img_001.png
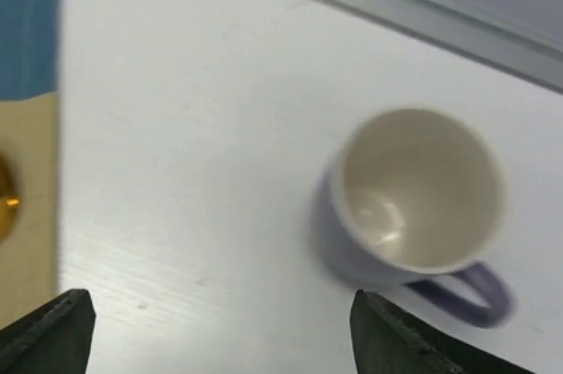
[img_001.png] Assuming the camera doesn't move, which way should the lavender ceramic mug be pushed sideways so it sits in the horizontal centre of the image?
Left
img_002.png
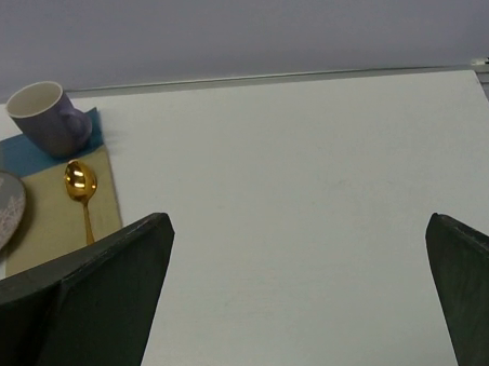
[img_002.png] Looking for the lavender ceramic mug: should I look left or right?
Left
